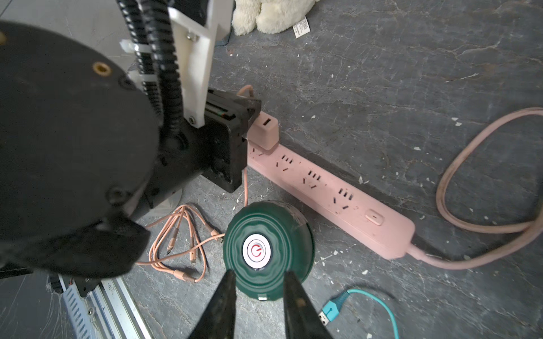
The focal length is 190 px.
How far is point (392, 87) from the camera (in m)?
0.27
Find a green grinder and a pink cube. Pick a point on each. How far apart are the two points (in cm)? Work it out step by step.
Green grinder: at (281, 232), depth ≈ 16.1 cm
Pink cube: at (265, 129), depth ≈ 23.0 cm
Difference in the image plane ≈ 9.5 cm
Depth difference = 23.0 - 16.1 = 6.9 cm
Total distance = √(difference in the image plane² + depth difference²) = √(9.5² + 6.9²) = 11.7 cm
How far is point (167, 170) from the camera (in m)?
0.14
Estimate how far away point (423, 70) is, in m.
0.26
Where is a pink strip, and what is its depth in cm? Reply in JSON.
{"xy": [338, 194], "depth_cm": 21.9}
